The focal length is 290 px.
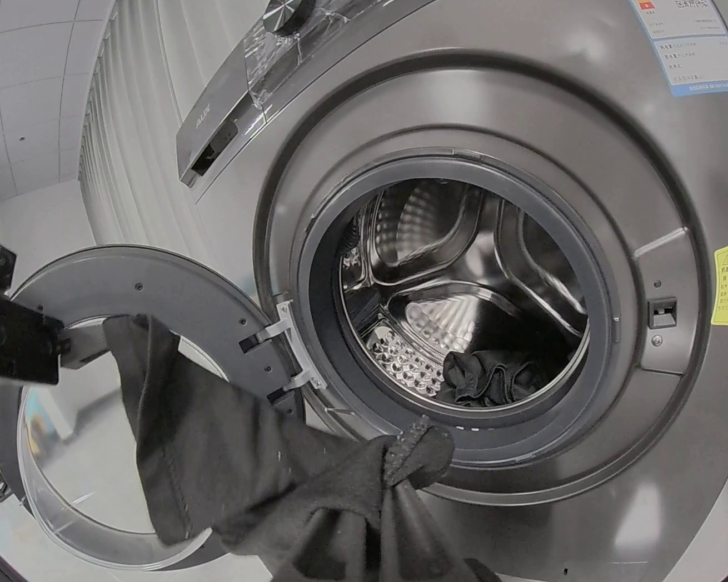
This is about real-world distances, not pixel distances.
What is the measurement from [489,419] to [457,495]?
10.7 cm

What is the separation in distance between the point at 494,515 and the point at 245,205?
489 mm

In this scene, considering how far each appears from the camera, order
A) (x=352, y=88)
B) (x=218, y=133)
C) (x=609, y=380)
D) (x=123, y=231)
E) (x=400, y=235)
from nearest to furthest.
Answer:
(x=609, y=380) → (x=352, y=88) → (x=218, y=133) → (x=400, y=235) → (x=123, y=231)

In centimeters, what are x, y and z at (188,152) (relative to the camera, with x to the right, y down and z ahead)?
(-24.4, -19.8, 34.9)

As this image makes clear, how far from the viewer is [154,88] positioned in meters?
1.046

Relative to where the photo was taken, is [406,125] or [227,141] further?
[227,141]

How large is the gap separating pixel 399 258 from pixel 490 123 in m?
0.422

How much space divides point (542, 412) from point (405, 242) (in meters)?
0.402

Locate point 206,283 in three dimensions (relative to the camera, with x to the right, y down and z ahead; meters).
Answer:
(-0.185, -0.011, 0.315)

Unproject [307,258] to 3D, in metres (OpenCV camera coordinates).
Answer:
(-0.060, -0.035, 0.306)

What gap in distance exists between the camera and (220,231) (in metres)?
0.375

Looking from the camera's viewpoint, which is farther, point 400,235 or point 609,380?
point 400,235

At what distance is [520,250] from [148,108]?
175.4 centimetres

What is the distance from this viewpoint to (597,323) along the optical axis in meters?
0.171

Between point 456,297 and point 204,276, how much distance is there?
430 mm

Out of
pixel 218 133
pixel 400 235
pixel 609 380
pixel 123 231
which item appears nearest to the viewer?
pixel 609 380

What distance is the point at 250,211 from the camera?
1.065 ft

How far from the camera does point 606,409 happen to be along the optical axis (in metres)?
0.183

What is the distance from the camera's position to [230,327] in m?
0.324

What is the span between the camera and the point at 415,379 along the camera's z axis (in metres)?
0.549

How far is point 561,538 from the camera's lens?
229 mm

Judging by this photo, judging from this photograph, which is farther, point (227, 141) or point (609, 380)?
point (227, 141)

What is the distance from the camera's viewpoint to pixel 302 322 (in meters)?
0.349
